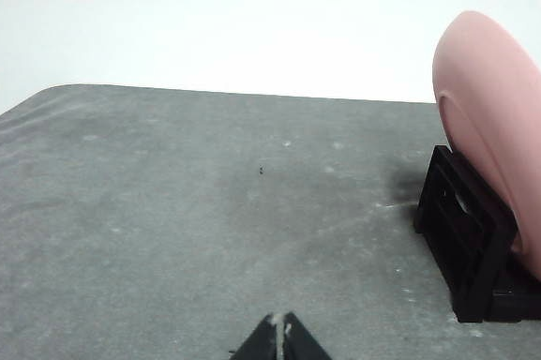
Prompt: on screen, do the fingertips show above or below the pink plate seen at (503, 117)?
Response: below

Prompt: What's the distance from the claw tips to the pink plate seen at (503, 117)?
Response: around 17.4 centimetres

